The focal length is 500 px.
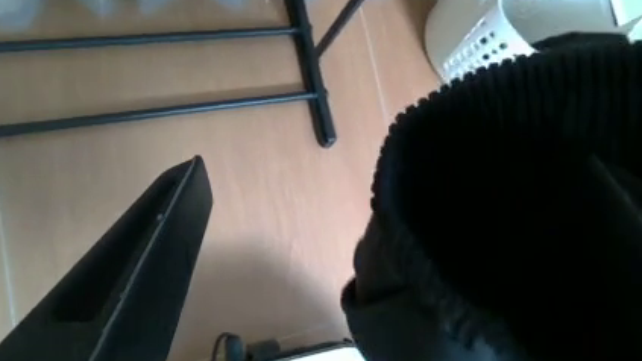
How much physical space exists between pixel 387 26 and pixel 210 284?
2.605ft

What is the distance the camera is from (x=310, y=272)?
1101mm

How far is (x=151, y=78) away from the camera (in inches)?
42.74

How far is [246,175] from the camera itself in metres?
1.106

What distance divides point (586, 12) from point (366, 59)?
0.576m

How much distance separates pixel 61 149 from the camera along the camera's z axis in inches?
39.55

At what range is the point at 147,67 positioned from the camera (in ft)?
3.570

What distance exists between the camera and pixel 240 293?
104.6 cm

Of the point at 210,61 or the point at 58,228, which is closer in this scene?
the point at 58,228

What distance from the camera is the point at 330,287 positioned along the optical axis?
1108 millimetres

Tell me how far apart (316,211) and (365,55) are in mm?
432

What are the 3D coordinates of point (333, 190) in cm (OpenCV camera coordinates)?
(3.0, 2.3, 116.1)

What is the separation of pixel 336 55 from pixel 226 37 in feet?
0.880

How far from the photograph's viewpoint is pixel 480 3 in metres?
1.042

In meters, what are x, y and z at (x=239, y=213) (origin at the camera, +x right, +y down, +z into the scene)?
(-0.175, 0.070, 1.082)

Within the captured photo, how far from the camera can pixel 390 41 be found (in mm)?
1306

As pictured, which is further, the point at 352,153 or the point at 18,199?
the point at 352,153

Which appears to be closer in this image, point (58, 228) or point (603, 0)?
point (58, 228)

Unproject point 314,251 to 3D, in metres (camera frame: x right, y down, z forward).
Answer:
(-0.012, 0.159, 1.116)

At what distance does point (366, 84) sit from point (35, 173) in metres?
0.748

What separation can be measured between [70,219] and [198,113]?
0.330 m
